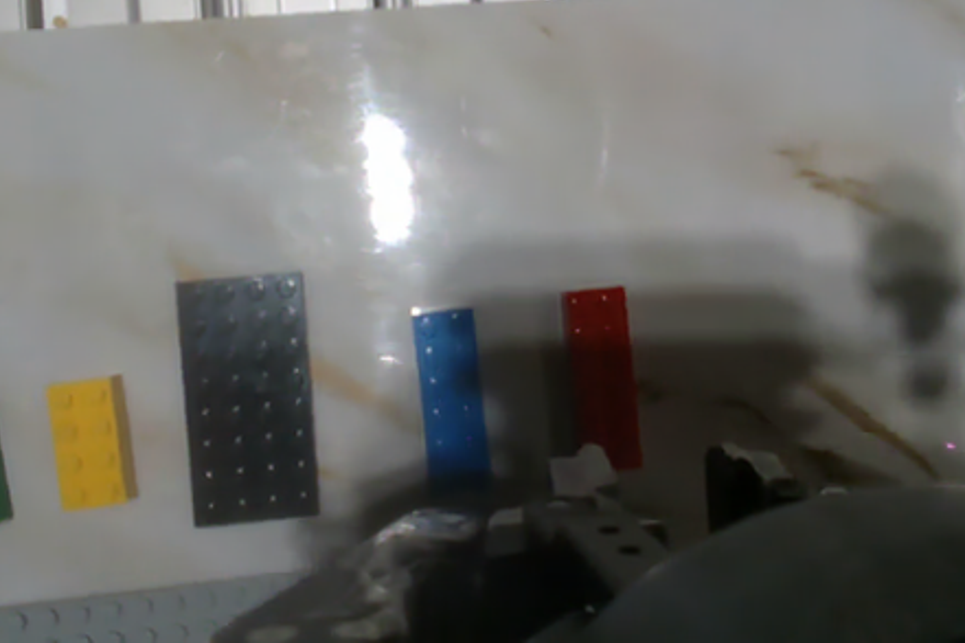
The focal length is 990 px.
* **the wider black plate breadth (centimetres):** 3
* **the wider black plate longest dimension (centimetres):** 6
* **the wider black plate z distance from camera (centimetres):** 26
